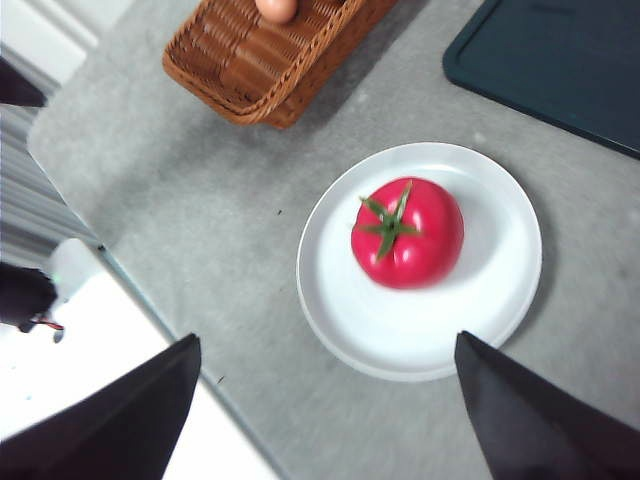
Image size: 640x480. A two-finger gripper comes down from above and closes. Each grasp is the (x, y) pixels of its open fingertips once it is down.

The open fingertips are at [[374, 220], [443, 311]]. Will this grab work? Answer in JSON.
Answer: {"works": false, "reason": "finger_hits_object"}

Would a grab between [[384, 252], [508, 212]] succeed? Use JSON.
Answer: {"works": false, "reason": "finger_hits_object"}

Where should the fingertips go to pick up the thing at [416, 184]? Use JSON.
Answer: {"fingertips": [[349, 243], [470, 235]]}

